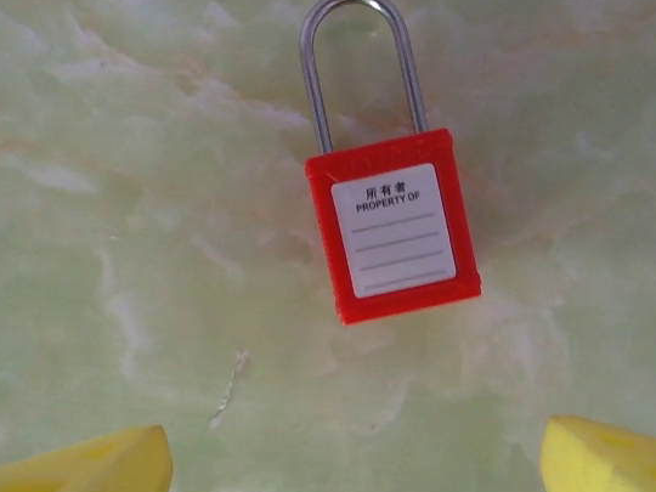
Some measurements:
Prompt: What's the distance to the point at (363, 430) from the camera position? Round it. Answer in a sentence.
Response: Relative to the camera, the point at (363, 430) sits at a depth of 15 cm.

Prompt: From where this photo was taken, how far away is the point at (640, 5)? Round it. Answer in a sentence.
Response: Seen from the camera, the point at (640, 5) lies at a depth of 13 cm.

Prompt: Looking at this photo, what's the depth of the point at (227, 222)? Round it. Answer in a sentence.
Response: The point at (227, 222) lies at roughly 15 cm from the camera.

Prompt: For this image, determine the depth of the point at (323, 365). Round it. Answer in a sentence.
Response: The point at (323, 365) sits 15 cm from the camera.

